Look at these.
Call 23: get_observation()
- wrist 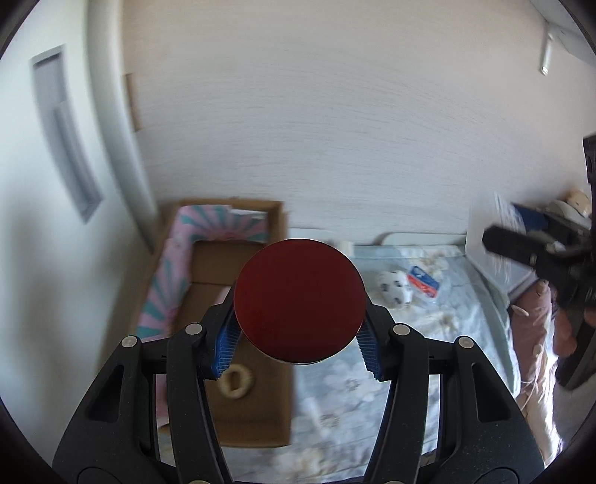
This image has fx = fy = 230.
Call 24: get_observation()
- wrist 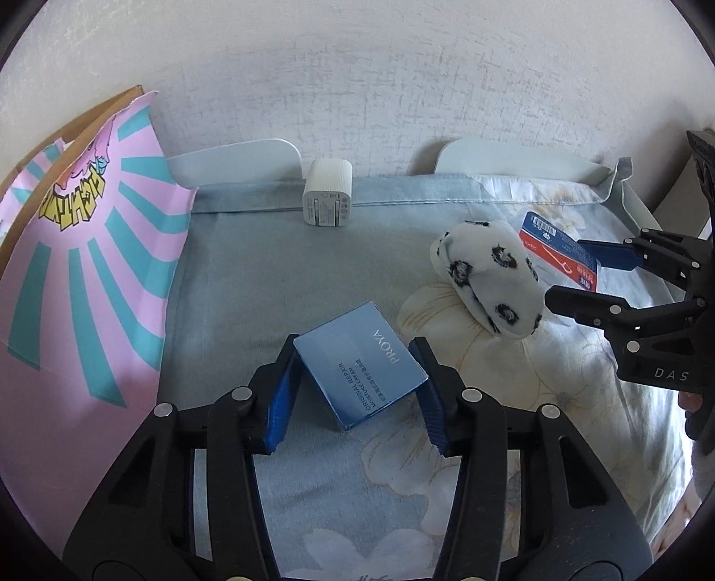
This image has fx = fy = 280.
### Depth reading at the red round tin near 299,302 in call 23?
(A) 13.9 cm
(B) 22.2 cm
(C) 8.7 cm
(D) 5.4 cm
C

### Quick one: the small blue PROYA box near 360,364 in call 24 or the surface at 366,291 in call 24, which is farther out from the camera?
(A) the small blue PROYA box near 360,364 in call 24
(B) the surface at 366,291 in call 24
B

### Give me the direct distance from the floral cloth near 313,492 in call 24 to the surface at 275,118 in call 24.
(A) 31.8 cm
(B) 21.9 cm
B

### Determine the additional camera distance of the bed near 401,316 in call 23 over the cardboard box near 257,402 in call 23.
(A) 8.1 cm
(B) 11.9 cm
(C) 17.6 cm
B

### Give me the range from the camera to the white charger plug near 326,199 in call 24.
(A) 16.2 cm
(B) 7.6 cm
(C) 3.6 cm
A

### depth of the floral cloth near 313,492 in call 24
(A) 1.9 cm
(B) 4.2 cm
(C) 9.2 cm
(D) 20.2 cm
C

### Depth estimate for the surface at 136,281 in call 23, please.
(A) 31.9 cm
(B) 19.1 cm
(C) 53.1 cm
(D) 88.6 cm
A

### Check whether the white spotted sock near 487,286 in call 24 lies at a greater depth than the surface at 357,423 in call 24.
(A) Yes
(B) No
A

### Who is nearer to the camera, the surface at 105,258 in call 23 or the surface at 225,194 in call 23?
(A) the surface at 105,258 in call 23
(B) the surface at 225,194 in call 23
A

